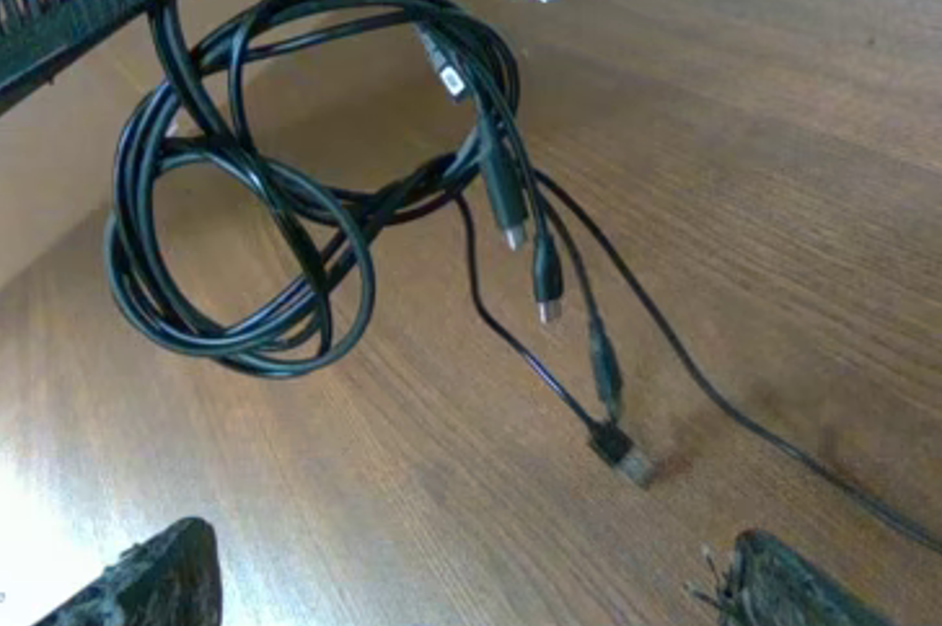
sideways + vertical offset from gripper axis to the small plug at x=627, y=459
right by 6.3 centimeters / down by 16.1 centimeters
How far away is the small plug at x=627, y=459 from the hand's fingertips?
about 28.7 centimeters
